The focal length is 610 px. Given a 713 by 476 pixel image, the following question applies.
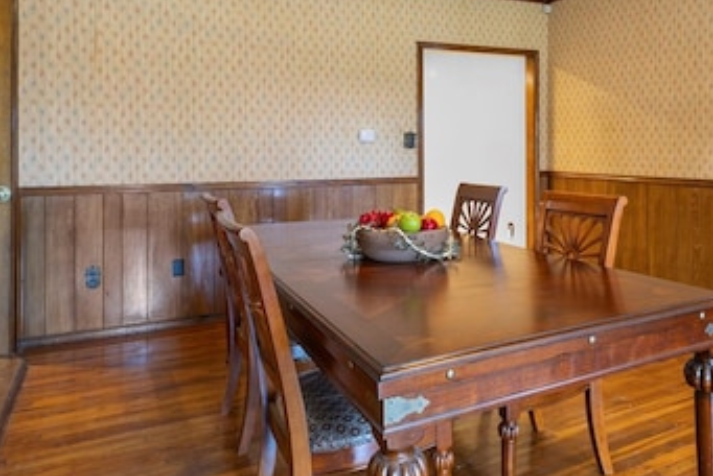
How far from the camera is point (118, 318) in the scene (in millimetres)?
4124

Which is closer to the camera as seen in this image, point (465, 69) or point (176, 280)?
point (176, 280)

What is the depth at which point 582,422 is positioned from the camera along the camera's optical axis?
8.37 ft

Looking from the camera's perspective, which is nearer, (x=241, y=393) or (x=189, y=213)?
(x=241, y=393)

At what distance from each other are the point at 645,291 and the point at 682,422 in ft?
3.96

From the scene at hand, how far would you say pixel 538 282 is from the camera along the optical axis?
1757 millimetres

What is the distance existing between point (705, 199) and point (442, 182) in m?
2.05

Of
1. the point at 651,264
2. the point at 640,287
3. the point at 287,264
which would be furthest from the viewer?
the point at 651,264

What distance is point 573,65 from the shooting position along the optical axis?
4.88 m

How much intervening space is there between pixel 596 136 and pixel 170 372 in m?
3.50

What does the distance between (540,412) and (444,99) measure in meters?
2.98

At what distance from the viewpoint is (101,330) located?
4091 mm

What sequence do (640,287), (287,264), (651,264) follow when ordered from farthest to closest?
(651,264) > (287,264) > (640,287)

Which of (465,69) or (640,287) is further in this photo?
(465,69)

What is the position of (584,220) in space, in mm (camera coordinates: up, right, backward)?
(66, 853, -2188)

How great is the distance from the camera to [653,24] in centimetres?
404

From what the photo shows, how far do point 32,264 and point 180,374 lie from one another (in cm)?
127

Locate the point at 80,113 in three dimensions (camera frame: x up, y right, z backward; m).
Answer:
(0.78, -1.64, -3.90)

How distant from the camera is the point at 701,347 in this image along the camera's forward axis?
151 centimetres

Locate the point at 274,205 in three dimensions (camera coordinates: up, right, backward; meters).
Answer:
(0.25, -0.55, -4.43)

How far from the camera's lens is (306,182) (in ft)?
14.7

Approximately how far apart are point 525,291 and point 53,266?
126 inches

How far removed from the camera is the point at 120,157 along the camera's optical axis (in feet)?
13.2
